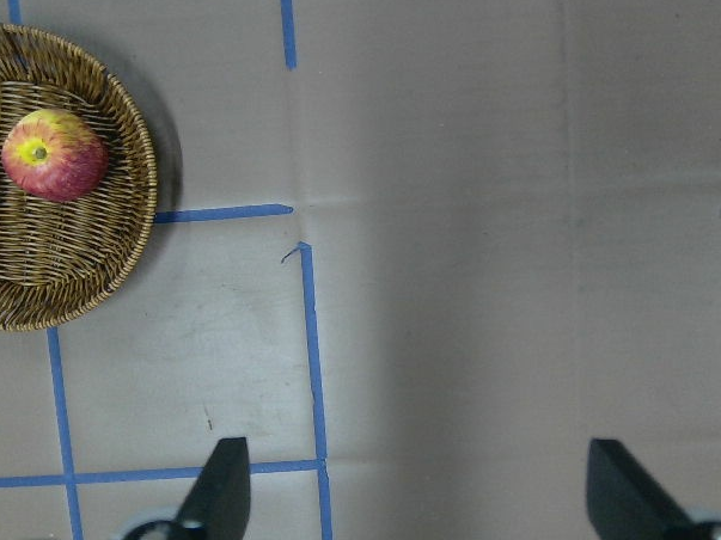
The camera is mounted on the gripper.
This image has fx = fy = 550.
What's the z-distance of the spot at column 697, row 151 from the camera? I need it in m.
0.486
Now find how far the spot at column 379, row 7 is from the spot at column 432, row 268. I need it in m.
0.231
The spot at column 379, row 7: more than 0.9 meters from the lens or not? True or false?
False
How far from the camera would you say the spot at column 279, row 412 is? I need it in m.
0.509
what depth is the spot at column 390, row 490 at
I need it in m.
0.513
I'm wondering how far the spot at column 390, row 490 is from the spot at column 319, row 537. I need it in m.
0.080
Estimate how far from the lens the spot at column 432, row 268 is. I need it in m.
0.496
